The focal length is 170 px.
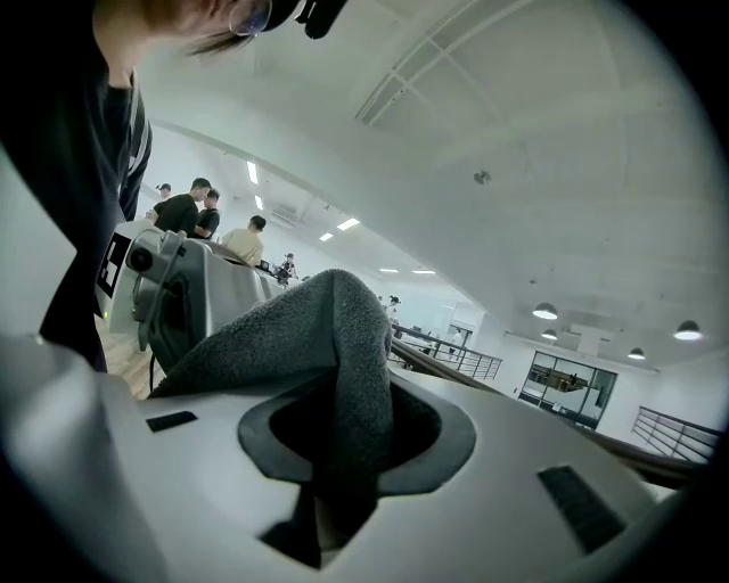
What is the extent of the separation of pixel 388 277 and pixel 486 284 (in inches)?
166.36

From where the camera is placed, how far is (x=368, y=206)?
7.324 ft

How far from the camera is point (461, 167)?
82.99 inches

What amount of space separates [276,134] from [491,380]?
8.61 m

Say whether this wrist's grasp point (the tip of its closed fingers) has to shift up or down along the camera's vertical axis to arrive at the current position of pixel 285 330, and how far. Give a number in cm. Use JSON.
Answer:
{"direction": "up", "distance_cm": 2.7}

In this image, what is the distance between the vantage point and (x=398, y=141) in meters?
2.08

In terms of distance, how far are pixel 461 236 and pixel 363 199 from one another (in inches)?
78.30

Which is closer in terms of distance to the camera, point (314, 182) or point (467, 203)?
point (314, 182)

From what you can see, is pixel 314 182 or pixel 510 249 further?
pixel 510 249

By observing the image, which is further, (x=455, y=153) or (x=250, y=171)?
(x=250, y=171)

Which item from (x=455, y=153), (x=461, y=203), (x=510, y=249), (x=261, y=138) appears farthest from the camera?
(x=510, y=249)

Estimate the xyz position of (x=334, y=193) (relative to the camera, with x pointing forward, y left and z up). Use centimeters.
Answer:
(201.6, 32.4, 117.6)

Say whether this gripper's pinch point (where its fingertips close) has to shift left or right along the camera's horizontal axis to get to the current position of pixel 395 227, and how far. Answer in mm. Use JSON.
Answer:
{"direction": "right", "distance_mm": 540}

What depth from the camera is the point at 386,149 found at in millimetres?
2071

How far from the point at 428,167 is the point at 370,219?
1.35 m

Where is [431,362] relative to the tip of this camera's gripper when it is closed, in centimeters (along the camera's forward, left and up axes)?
(61.8, -33.6, -30.3)

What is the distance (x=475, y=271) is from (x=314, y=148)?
11.987 ft

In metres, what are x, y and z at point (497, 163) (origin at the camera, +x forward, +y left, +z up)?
(1.732, -1.935, 1.728)

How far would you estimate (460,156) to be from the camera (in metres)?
1.94

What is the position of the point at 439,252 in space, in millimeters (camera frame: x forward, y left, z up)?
(2820, -1380, 586)

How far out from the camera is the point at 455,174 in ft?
7.48

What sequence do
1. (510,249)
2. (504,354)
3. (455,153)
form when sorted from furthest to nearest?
(504,354) > (510,249) > (455,153)

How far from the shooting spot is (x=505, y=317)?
429.8 cm

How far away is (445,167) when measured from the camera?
223.7 cm

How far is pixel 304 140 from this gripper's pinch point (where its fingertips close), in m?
2.56

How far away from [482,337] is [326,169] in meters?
5.82

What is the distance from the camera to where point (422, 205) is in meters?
2.48
